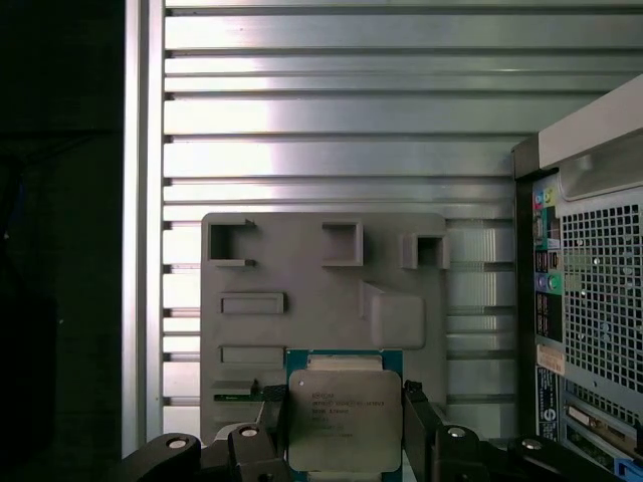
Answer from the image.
Please report the distance between the lens and the spot at pixel x=223, y=72. Tell me briefly.
About 0.367 m from the camera.
What depth does the camera see the spot at pixel x=325, y=200 at? Tell me briefly.
Roughly 0.363 m from the viewpoint.
What is the depth value of the spot at pixel x=28, y=46? Tell me briefly.
1.197 m or so.
The spot at pixel x=54, y=74 or the spot at pixel x=625, y=260: which one is nearer the camera? Tell me briefly.
Pretty sure it's the spot at pixel x=625, y=260.
